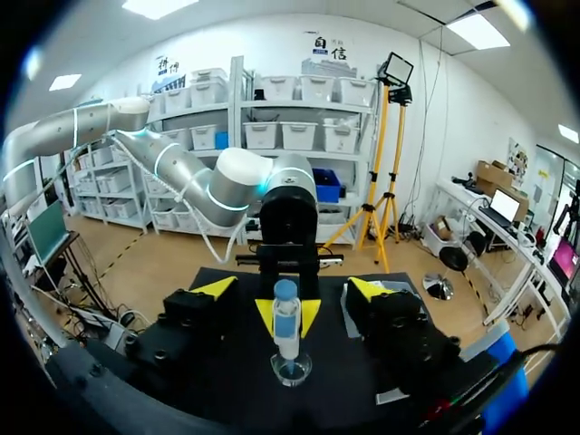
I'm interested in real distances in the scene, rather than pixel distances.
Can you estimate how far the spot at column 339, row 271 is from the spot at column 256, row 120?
Approximately 1.66 m.
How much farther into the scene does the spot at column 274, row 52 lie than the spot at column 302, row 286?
1.33 m farther.
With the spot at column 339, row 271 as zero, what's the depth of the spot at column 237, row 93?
Approximately -0.36 m.
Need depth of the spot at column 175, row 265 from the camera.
Approximately 1.54 m.
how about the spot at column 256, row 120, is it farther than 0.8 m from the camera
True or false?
true
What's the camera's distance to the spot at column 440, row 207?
The depth is 2.12 m.
